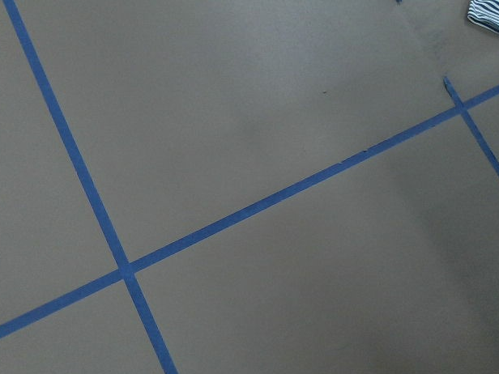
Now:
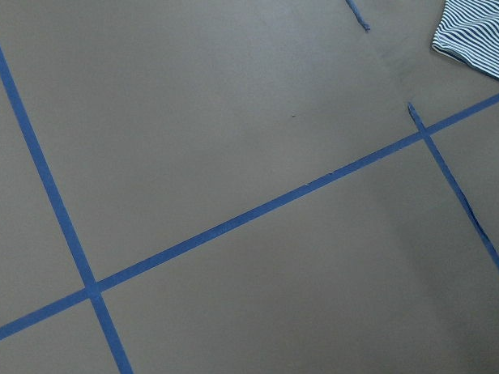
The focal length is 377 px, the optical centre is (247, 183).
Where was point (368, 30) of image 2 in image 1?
[399, 1]
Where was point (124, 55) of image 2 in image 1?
[150, 33]
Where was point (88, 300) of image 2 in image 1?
[122, 281]
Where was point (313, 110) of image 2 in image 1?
[344, 86]
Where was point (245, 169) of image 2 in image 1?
[275, 148]
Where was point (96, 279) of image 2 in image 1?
[129, 260]
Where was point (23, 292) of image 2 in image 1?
[57, 274]
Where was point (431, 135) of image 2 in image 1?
[468, 110]
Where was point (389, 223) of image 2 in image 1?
[426, 201]
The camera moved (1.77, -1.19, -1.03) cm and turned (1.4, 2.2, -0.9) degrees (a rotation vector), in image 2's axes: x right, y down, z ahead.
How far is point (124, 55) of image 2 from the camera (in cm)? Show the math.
Match in image 1: (150, 33)
Lens distortion: small
Corrected for the turn = (150, 33) rotated by (-1.4, -2.2, 0.9) degrees = (138, 40)
Shift in y = 40 - 55 = -15 px
Pixels from centre = 40 - 183 = -143 px
Depth = (focal length * move down - pixels from centre * move ahead) / shift = (377 * (-1.19) - (-143) * (-1.03)) / (-15) = (-448.63 - 147.29) / (-15) = -595.92 / (-15) = 39.7 cm
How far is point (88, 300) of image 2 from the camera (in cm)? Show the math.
Match in image 1: (122, 281)
Lens distortion: small
Corrected for the turn = (122, 281) rotated by (-1.4, -2.2, 0.9) degrees = (103, 290)
Shift in x = 103 - 88 = 15 px
Pixels from centre = 103 - 247 = -144 px
Depth = (focal length * move right - pixels from centre * move ahead) / shift = (377 * 1.77 - (-144) * (-1.03)) / 15 = (667.29 - 148.32) / 15 = 518.97 / 15 = 34.6 cm
